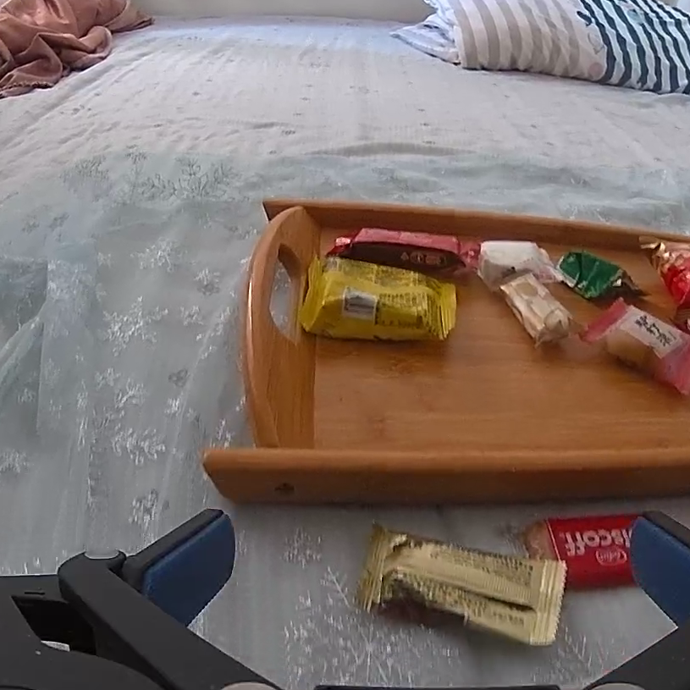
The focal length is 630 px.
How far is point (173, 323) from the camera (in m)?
0.331
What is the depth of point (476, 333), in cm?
35.7
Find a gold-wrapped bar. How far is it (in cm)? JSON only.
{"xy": [462, 582], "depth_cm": 21.9}
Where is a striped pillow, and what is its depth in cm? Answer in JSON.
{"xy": [602, 36], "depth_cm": 117.1}
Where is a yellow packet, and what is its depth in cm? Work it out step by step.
Pixel: (378, 311)
Edge pixels: (305, 291), (454, 319)
Apparent size = sqrt((454 - 305)**2 + (319 - 291)**2) = 152 px
Real size ~ 8.2 cm
Distance = focal length * real size / apparent size = 630 * 8.2 / 152 = 34.0 cm
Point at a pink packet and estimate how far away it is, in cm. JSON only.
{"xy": [648, 345], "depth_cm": 33.5}
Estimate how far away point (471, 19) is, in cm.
109.2
